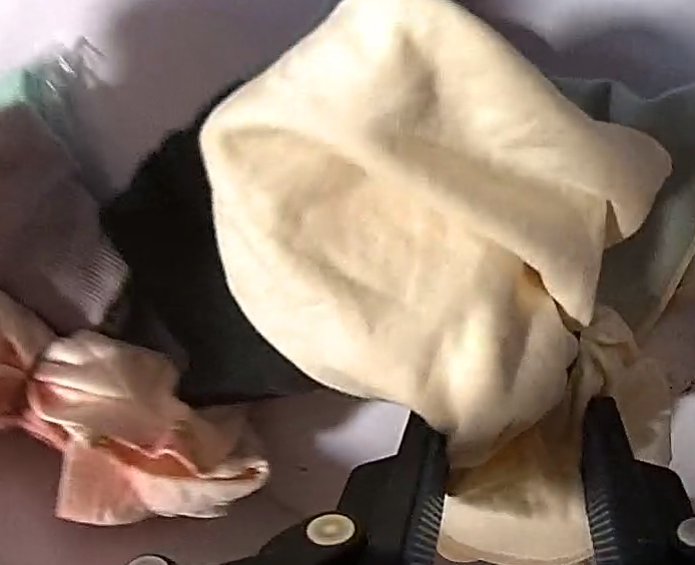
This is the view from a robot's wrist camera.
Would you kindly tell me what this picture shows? A bunched-up cream fabric sits at a gripper's black jaws, with pink, dark and greenish fabrics lying around it on a pale surface.
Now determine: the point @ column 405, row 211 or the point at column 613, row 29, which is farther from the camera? The point at column 613, row 29
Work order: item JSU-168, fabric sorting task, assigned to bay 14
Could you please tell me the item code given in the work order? JSU-168
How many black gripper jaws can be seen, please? Two jaws
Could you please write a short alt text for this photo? A black gripper holds a crumpled cream cloth above other fabric items.
